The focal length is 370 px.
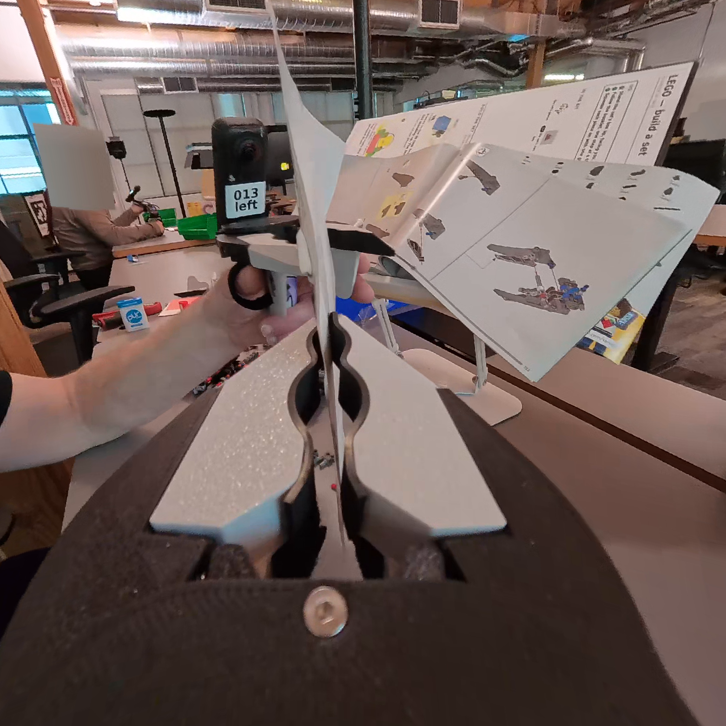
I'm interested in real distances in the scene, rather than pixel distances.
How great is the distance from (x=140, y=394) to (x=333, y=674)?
1.516 ft

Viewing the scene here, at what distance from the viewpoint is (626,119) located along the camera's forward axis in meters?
0.408

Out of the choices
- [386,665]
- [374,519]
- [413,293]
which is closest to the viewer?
[386,665]

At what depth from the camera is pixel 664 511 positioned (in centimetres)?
37.5

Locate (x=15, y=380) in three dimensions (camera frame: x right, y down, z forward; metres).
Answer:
(-0.387, 0.019, 0.382)

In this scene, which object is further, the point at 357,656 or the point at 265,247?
the point at 265,247

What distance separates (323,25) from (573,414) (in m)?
5.684

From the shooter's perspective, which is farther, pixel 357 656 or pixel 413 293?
pixel 413 293

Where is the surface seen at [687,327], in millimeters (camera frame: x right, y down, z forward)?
(1964, -227, 2482)

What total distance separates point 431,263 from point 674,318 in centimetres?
294.4

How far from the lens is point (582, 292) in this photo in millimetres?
367

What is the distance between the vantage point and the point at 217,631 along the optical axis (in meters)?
0.047

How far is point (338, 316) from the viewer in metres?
0.125

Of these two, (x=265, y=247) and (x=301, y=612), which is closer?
(x=301, y=612)

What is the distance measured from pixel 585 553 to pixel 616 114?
1.686ft

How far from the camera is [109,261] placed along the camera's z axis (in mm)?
1940

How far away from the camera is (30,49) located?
4229 mm

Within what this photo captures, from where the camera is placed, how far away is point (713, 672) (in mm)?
266

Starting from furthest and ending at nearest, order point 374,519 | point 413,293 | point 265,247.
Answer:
point 413,293 > point 265,247 > point 374,519

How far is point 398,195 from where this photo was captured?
49.7 cm

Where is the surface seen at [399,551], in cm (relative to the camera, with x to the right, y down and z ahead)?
(0.6, 3.5, 7.2)

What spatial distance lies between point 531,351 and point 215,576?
1.168 feet

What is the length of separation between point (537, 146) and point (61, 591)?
54.6 centimetres
